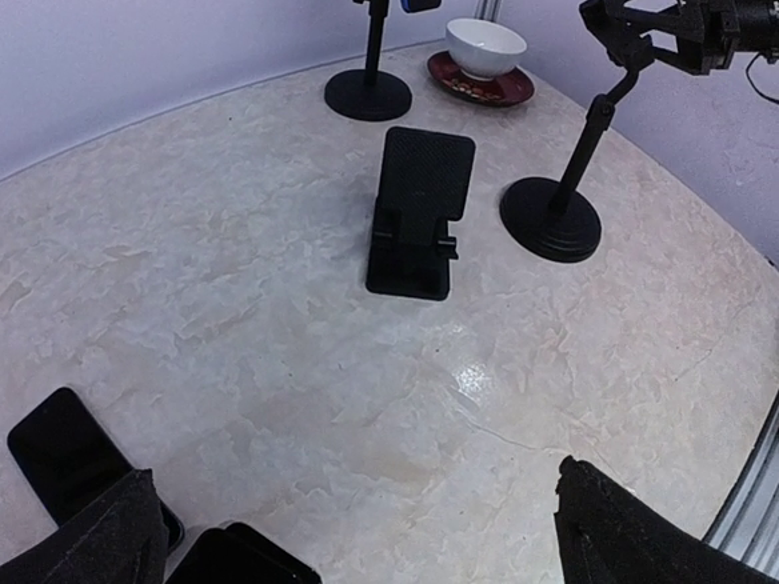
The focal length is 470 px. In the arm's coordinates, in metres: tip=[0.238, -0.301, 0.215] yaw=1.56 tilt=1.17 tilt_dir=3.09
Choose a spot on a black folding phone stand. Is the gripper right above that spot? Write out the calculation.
Black folding phone stand: at (427, 164)
Spot straight below the gripper: (330, 566)
Error right in the picture ≈ 0.065 m
Error up in the picture ≈ 0.260 m
Picture right, in the arm's axes = (cos(yaw), sin(yaw)) = (cos(1.56), sin(1.56)) = (0.011, 1.000)
Picture up, in the arm's axes = (-sin(yaw), cos(yaw)) = (-1.000, 0.011)
Move = error right × picture right + error up × picture up = 0.065 × (0.011, 1.000) + 0.260 × (-1.000, 0.011) = (-0.259, 0.068) m
Target = tip + move = (0.238, -0.301) + (-0.259, 0.068) = (-0.021, -0.233) m
Distance to move = √((-0.259)² + 0.068²) = 0.268 m
Lined up (within 0.02 m)? 0.268 ≥ 0.02, so no
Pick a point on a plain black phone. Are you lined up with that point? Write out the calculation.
Plain black phone: at (232, 556)
Spot straight below the gripper: (330, 566)
Error right in the picture ≈ -0.060 m
Error up in the picture ≈ 0.002 m
Picture right, in the arm's axes = (cos(yaw), sin(yaw)) = (cos(1.56), sin(1.56)) = (0.011, 1.000)
Picture up, in the arm's axes = (-sin(yaw), cos(yaw)) = (-1.000, 0.011)
Move = error right × picture right + error up × picture up = -0.060 × (0.011, 1.000) + 0.002 × (-1.000, 0.011) = (-0.003, -0.060) m
Target = tip + move = (0.238, -0.301) + (-0.003, -0.060) = (0.235, -0.361) m
Distance to move = √((-0.003)² + (-0.060)²) = 0.060 m
Lined up (within 0.02 m)? 0.060 ≥ 0.02, so no
